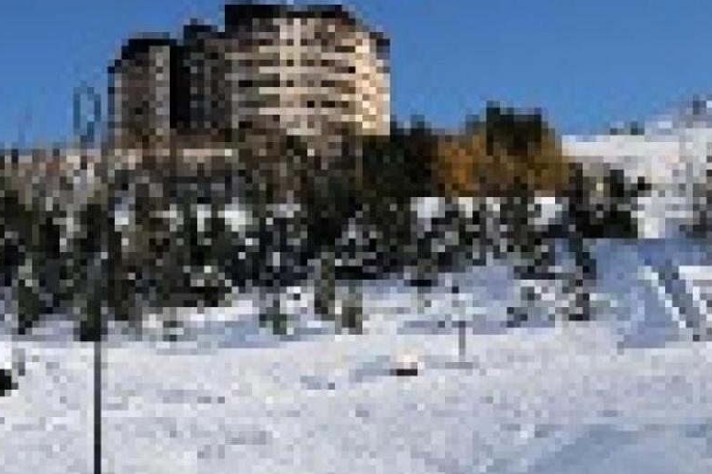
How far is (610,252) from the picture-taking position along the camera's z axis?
252ft

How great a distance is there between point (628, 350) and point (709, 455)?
15.3 m

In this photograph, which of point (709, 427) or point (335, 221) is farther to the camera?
point (335, 221)

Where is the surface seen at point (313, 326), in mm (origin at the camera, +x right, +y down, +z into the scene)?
(-1690, 3540, 65016)

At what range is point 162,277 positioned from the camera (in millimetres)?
68588

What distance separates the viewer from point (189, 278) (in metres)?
71.1

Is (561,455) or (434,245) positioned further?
(434,245)

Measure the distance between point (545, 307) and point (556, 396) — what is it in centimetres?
2099

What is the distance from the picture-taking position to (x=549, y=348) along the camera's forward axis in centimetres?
5718

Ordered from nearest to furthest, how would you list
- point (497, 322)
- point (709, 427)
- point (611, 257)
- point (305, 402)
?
point (709, 427) < point (305, 402) < point (497, 322) < point (611, 257)

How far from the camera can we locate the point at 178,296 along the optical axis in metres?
69.9

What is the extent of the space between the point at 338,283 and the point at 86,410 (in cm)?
2379

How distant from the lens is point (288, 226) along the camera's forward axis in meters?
79.0

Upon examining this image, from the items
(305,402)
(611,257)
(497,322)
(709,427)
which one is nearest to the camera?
(709,427)

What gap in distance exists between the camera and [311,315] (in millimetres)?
66756

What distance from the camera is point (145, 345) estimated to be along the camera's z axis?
207 feet

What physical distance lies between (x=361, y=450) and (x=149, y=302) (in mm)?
29431

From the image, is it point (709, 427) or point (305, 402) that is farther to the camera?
point (305, 402)

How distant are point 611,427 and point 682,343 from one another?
15.2 m

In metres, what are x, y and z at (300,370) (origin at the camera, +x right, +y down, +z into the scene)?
(-1.89, 4.55, 56.05)

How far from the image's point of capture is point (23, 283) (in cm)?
6861

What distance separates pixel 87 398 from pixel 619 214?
119ft

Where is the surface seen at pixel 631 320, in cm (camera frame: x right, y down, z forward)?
(1006, 306, 6209)
